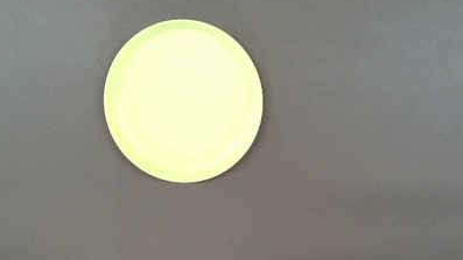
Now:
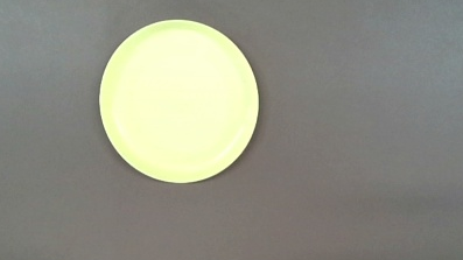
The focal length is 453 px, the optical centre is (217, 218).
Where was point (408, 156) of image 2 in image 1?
[412, 158]
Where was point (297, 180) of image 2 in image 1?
[301, 180]
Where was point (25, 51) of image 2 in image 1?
[29, 50]
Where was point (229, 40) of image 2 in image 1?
[233, 40]
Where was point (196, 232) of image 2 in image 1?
[199, 232]
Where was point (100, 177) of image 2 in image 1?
[104, 176]
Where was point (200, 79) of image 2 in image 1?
[204, 79]
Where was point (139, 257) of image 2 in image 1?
[141, 256]
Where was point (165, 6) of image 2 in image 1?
[169, 6]
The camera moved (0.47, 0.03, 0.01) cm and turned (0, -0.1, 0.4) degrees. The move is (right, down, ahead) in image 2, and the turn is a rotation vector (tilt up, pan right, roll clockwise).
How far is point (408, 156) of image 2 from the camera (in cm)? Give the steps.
Match in image 1: (412, 158)
Lens distortion: small
With the camera's turn undone = (412, 158) rotated by (0, 0.1, -0.4) degrees = (413, 157)
Shift in x = 413 - 408 = 5 px, too small to triangulate
Depth: about 56.3 cm
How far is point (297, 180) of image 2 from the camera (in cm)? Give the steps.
Match in image 1: (301, 180)
Lens distortion: small
With the camera's turn undone = (301, 180) rotated by (0, 0.1, -0.4) degrees = (302, 179)
Shift in x = 302 - 297 = 5 px, too small to triangulate
Depth: about 57.1 cm
